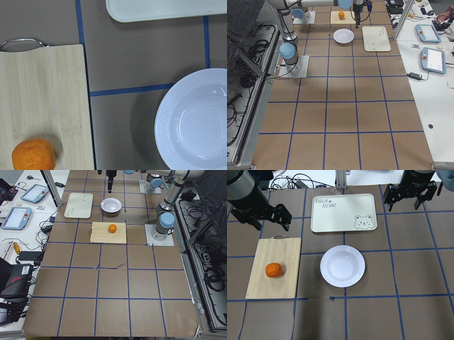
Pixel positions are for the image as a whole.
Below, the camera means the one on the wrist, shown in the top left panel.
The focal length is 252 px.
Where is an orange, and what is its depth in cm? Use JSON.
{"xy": [34, 159], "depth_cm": 43.3}
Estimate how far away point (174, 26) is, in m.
0.486
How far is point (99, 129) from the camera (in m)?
0.504
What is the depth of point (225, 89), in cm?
47.9
